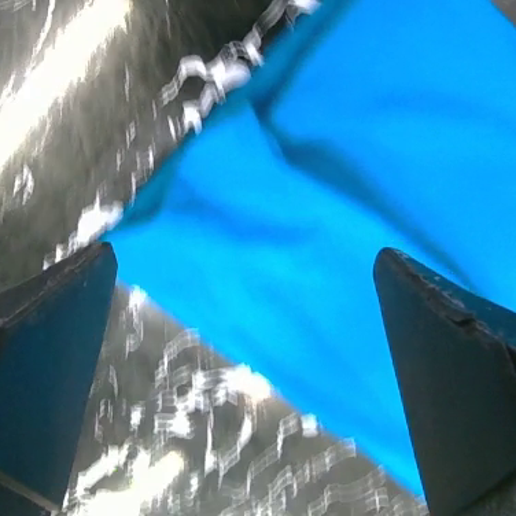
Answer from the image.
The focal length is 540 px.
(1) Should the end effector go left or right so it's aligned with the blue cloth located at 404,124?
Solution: right
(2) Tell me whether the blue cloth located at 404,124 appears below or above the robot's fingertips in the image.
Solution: above
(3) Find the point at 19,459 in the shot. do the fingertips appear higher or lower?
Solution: higher
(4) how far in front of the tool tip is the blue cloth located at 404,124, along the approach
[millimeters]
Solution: 102
